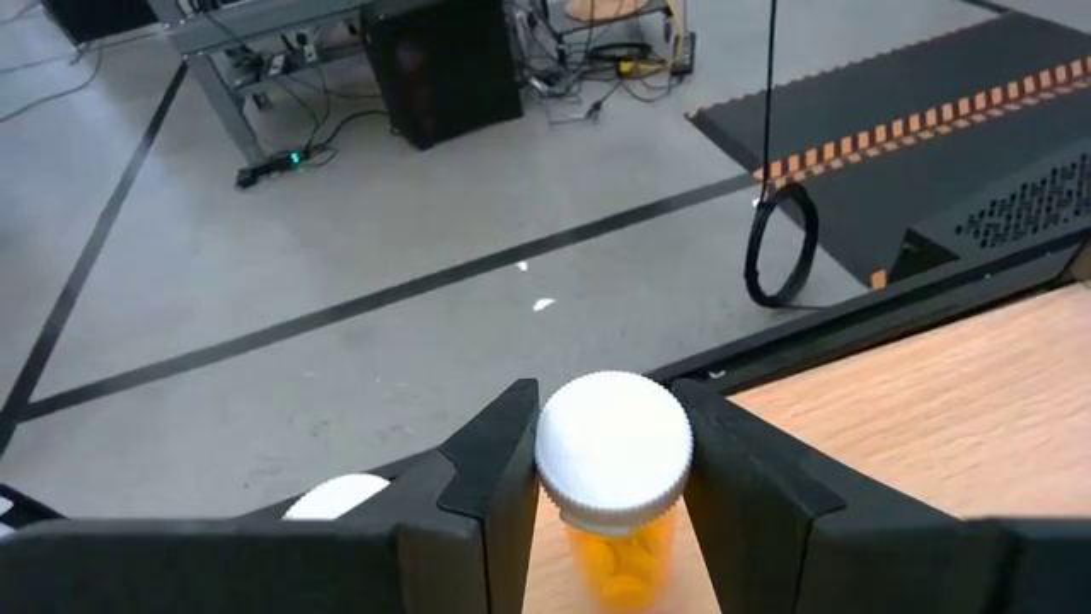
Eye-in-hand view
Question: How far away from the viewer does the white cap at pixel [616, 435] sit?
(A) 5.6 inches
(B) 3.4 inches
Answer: B

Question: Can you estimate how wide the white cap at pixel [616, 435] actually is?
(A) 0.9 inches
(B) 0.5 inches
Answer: A

